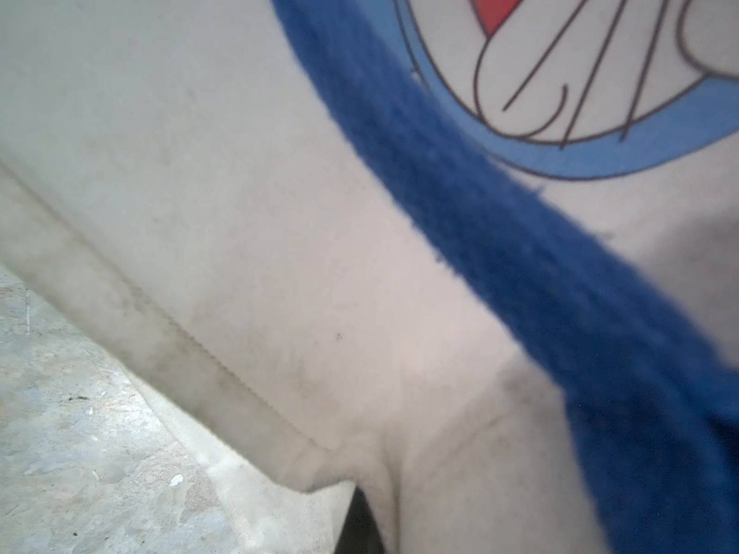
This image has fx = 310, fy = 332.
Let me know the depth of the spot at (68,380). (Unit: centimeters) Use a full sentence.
The spot at (68,380) appears at a camera distance of 19.2 cm.
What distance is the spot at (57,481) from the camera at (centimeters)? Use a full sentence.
Seen from the camera, the spot at (57,481) lies at a depth of 19.7 cm.
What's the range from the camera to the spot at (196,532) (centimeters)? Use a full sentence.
Looking through the camera, the spot at (196,532) is about 23.8 cm away.
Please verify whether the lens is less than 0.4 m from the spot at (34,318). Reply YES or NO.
YES
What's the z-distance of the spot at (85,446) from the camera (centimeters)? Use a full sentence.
Relative to the camera, the spot at (85,446) sits at a depth of 20.1 cm.
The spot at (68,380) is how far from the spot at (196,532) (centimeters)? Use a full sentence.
The spot at (196,532) and the spot at (68,380) are 14.1 cm apart.
